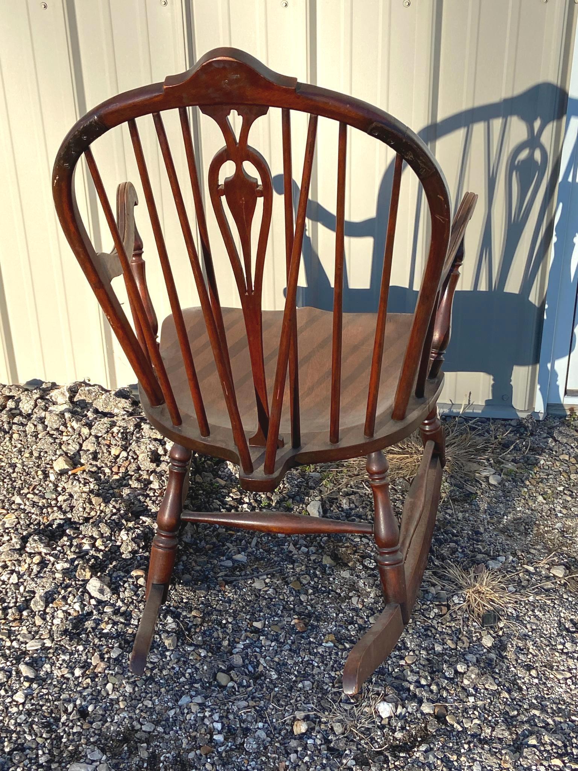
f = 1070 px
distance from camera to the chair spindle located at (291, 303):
63.7 in
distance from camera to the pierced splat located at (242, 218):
61.6 in
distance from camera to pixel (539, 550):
92.2 in
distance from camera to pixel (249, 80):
57.4 in
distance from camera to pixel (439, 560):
91.0 in
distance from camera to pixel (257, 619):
84.4 in
